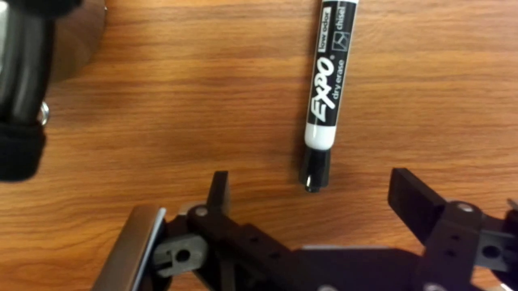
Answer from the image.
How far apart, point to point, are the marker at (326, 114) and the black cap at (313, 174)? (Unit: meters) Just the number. 0.041
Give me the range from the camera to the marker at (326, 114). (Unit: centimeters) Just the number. 18.2
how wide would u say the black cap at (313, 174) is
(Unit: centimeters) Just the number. 1.9
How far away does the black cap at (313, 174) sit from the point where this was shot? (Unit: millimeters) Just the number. 196
